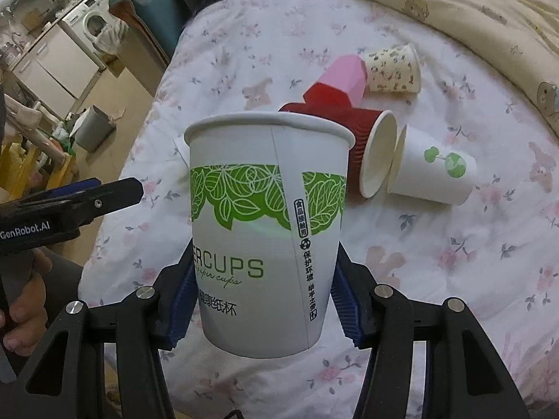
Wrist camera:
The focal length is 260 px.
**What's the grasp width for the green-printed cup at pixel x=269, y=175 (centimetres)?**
About 5.3 cm, judging by the image.

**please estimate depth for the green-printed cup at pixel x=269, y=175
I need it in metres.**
0.078 m from the camera.

